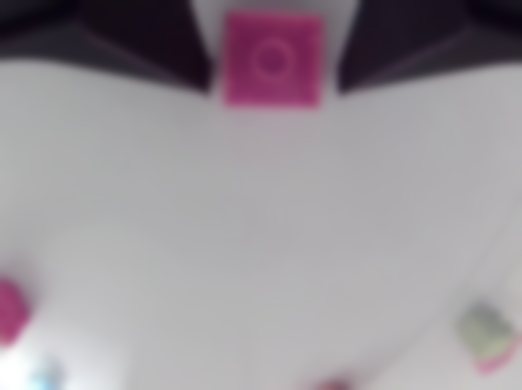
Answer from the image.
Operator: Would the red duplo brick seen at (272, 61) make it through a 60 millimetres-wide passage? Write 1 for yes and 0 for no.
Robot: 1
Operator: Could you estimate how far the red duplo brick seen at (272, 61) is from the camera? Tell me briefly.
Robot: About 95 millimetres.
